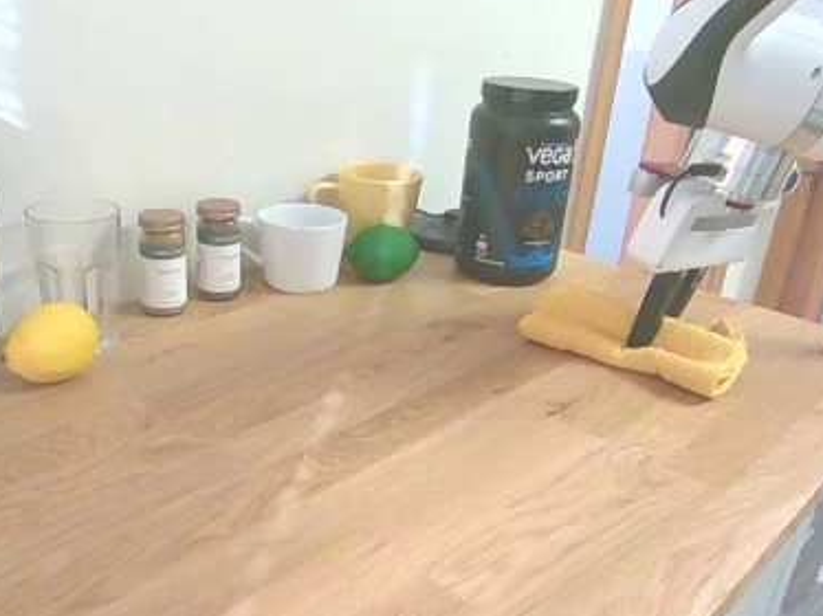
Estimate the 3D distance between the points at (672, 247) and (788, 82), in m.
0.162
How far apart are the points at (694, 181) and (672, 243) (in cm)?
5.6
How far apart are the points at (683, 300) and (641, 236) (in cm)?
12.5
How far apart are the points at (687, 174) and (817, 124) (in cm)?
10.8
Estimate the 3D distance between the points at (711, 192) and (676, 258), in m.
0.062
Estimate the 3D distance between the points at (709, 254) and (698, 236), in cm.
4.5
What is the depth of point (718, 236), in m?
0.790
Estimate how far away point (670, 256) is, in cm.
74.7
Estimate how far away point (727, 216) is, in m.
0.786
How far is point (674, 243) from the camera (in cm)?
73.8
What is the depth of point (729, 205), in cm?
76.4
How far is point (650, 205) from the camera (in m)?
0.744
